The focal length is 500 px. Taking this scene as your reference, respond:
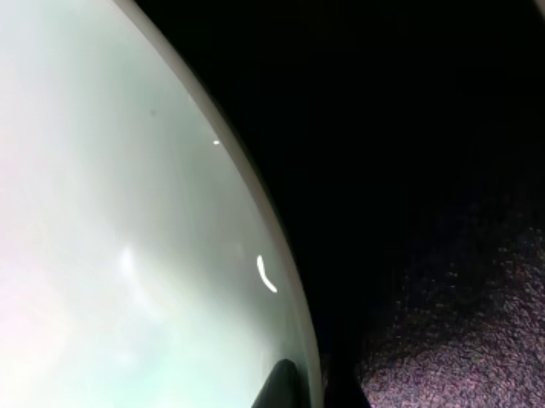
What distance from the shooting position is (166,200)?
0.295ft

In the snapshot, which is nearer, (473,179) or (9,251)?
(473,179)

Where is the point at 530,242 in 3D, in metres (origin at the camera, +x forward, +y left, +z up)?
(0.078, -0.042, -0.006)

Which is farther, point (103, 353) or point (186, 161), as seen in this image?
point (103, 353)

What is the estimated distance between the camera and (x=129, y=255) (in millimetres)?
96

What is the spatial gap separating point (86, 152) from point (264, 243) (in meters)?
0.036

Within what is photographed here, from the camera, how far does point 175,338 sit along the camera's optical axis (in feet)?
0.329

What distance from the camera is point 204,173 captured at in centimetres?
8.6

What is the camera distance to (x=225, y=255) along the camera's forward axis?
9.0cm

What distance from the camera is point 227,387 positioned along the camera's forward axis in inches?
3.97

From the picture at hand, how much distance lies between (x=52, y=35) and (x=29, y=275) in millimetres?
49

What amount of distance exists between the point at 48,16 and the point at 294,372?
0.071m

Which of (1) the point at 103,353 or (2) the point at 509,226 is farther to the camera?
(1) the point at 103,353

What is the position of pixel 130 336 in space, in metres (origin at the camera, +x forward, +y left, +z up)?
(0.104, 0.029, -0.028)

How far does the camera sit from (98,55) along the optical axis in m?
0.083

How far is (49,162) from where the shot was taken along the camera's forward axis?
93 millimetres

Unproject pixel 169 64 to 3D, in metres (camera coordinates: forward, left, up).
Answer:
(0.081, 0.016, 0.022)

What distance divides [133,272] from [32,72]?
0.130 ft

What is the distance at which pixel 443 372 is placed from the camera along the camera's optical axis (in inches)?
3.58
